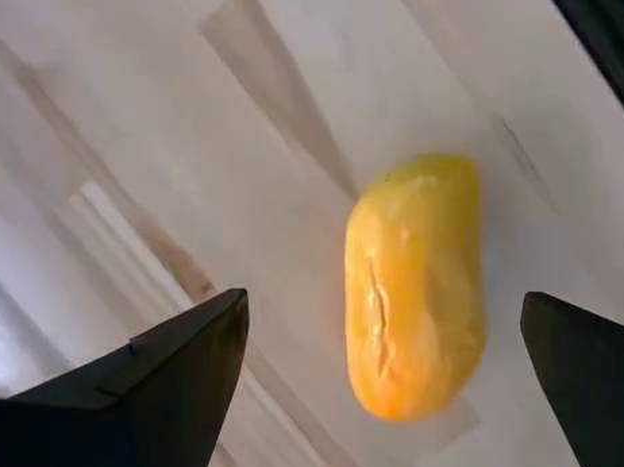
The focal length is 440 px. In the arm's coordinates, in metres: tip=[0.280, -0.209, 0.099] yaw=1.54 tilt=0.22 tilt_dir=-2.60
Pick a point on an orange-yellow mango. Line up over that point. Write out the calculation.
Orange-yellow mango: at (413, 303)
Spot straight below the gripper: (400, 263)
Gap right in the picture ≈ 0.004 m
Gap up in the picture ≈ -0.015 m
Picture right, in the arm's axes = (cos(yaw), sin(yaw)) = (cos(1.54), sin(1.54)) = (0.031, 1.000)
Picture up, in the arm's axes = (-sin(yaw), cos(yaw)) = (-1.000, 0.031)
Move = gap right × picture right + gap up × picture up = 0.004 × (0.031, 1.000) + (-0.015) × (-1.000, 0.031) = (0.015, 0.004) m
New position = tip + move = (0.280, -0.209) + (0.015, 0.004) = (0.295, -0.205) m
Length of the move = √(0.015² + 0.004²) = 0.016 m
Lined up before the move (within 0.02 m)? 0.016 < 0.02, so yes
